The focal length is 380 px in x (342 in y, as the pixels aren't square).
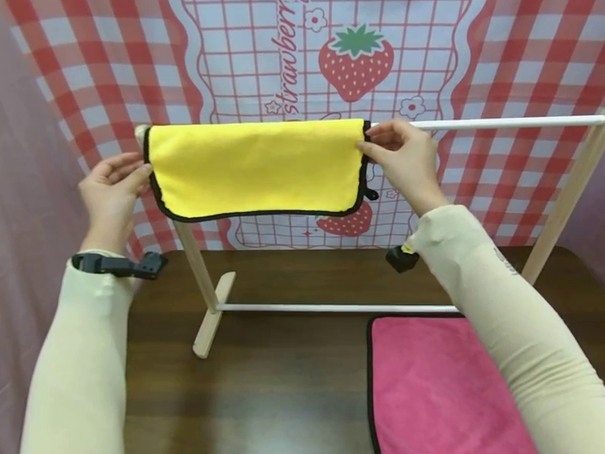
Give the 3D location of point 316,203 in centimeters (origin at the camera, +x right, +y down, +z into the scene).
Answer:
(2.0, -3.7, 52.5)

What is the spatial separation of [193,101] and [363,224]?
46.0 cm

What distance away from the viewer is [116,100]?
66.8 cm

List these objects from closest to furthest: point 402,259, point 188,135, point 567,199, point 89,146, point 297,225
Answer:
point 402,259 → point 188,135 → point 567,199 → point 89,146 → point 297,225

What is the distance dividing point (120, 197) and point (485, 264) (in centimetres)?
40.8

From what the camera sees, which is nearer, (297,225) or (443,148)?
(443,148)

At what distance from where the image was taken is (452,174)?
2.551 ft

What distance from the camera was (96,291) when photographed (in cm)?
37.6

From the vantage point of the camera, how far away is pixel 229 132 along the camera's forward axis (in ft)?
1.587

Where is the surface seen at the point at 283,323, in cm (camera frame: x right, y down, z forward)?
(-3.7, 20.8, 76.0)

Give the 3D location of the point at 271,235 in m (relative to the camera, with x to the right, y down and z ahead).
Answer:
(-0.073, 0.022, 0.914)

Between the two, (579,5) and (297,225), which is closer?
(579,5)

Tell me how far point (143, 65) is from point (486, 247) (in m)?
0.603

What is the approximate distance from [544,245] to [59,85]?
83.2cm

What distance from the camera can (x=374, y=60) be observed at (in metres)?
0.611

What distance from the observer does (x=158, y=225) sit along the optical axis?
90.6 cm

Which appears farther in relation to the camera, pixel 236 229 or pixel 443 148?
pixel 236 229

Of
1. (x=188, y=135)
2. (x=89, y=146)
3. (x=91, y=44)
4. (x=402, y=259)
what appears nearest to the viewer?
(x=402, y=259)

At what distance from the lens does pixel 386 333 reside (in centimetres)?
72.7

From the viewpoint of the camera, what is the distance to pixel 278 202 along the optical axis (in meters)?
0.531

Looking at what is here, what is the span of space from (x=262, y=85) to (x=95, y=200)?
1.121ft

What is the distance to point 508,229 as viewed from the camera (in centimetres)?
86.3

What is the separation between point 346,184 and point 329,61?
0.851ft
